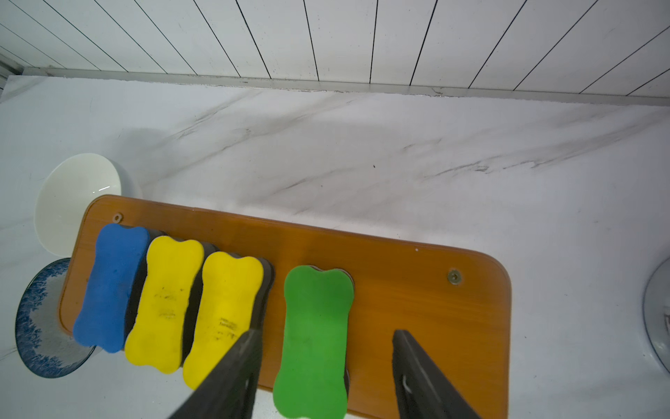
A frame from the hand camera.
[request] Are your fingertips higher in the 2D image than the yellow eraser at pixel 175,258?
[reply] No.
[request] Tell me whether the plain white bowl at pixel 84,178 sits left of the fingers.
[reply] Yes.
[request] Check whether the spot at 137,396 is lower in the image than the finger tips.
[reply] Yes.
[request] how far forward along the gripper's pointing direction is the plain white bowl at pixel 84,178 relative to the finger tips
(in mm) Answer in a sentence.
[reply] Along the tool axis, the plain white bowl at pixel 84,178 sits beyond the tool tip by 223 millimeters.
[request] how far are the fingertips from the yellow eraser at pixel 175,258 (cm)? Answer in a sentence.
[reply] Measured from the fingertips, the yellow eraser at pixel 175,258 is 10.1 centimeters away.
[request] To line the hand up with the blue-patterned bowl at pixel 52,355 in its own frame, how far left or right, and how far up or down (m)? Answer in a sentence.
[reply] It's 0.320 meters left and 0.175 meters down in the gripper's frame.
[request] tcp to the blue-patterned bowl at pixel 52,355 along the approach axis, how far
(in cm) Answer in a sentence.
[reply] Counting only the direction the gripper points, the blue-patterned bowl at pixel 52,355 is ahead of the jaw tips by 10.7 centimeters.
